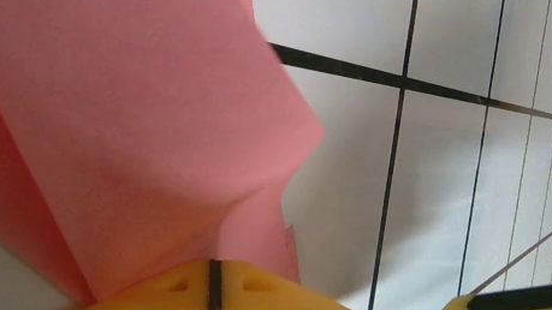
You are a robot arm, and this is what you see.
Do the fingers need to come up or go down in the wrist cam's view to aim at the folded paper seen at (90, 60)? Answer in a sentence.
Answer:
It's up.
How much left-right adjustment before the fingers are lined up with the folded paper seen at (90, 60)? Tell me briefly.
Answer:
Just about 2 cm left.
